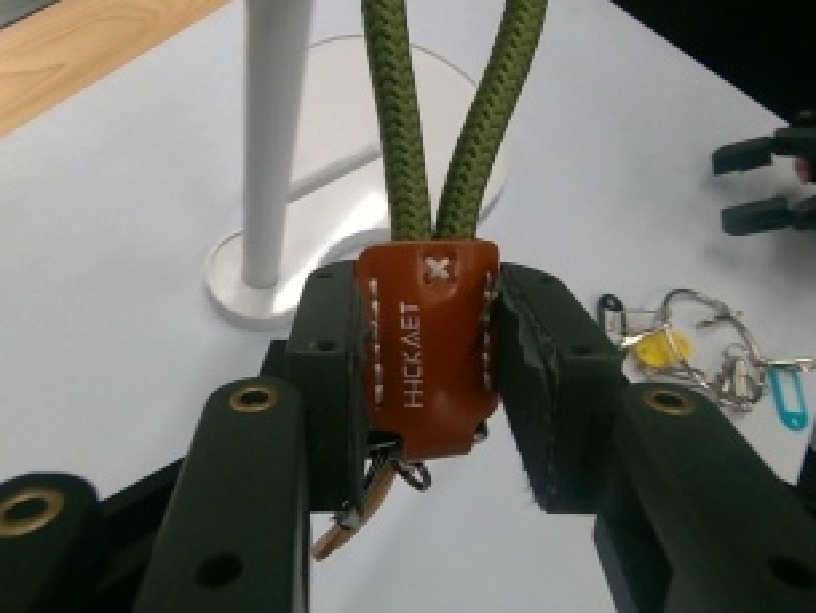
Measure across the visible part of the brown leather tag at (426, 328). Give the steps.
Real span ≈ 4.0 cm
Endpoints: (426, 242), (426, 459)
Span in the image = 459 - 242 = 217 px
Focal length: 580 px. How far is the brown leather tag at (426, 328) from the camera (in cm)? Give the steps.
Distance from the camera = focal length × real span / span in the image = 580 × 4.0 / 217 = 10.7 cm
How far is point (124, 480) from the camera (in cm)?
27.4
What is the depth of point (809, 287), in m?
0.445
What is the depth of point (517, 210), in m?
0.403
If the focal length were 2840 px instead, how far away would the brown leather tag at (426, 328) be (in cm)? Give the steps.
Distance from the camera = focal length × real span / span in the image = 2840 × 4.0 / 217 = 52.4 cm
